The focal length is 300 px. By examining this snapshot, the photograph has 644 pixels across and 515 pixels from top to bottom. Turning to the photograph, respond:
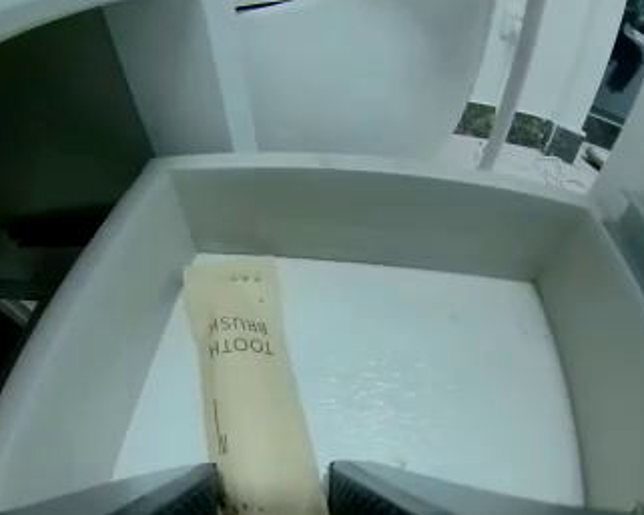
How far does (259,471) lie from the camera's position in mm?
96

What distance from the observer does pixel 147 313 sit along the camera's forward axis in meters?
0.129

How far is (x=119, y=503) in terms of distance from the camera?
0.173 ft

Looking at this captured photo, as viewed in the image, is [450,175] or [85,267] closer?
[85,267]

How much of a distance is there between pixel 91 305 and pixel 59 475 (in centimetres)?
7.1

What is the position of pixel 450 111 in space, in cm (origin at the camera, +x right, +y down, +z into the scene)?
(23.5, -26.6, 53.3)

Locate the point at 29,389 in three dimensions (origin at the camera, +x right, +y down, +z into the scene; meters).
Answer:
(-0.100, 0.043, 0.067)

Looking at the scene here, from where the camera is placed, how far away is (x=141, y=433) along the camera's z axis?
10.5 centimetres

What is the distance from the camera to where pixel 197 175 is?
5.62 inches

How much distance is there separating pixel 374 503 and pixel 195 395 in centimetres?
8.6

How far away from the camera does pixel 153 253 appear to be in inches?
5.35

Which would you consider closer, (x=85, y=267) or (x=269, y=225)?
(x=85, y=267)

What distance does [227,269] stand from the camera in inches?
5.53

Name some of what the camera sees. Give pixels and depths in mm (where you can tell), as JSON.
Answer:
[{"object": "smooth white drawer", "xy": [624, 389]}, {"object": "slim cream toothbrush packet", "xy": [251, 389], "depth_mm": 115}]

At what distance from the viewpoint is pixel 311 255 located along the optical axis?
167 millimetres

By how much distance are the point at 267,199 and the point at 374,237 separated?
57 mm

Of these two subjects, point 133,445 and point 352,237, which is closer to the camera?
point 133,445
